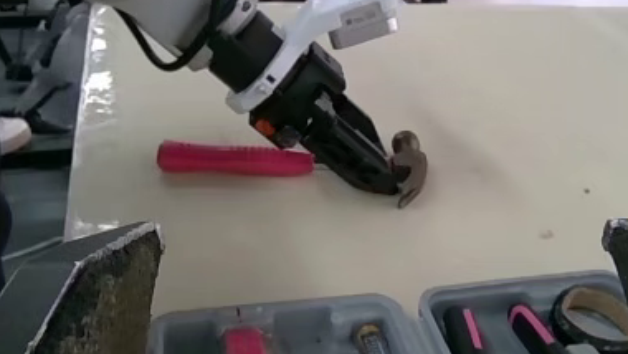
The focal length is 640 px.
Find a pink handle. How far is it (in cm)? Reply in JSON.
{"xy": [177, 157], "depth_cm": 42.1}
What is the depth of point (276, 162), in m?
0.424
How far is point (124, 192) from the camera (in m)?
0.400
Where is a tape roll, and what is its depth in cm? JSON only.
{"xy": [617, 343], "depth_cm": 29.8}
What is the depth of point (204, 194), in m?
0.406
